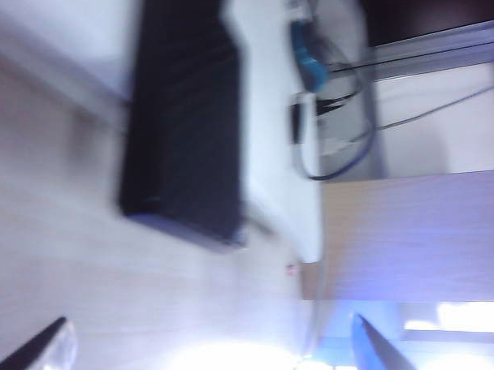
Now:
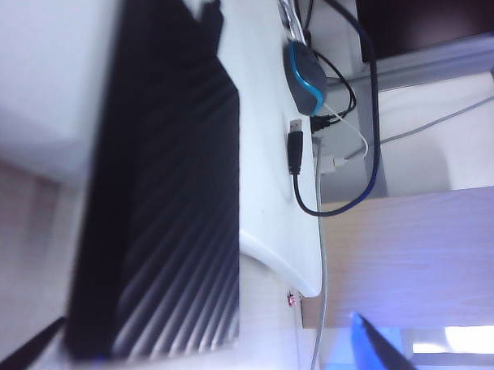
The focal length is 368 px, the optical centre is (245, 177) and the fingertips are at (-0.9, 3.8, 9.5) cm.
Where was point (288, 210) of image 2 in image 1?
[289, 176]
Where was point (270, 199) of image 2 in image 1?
[274, 163]
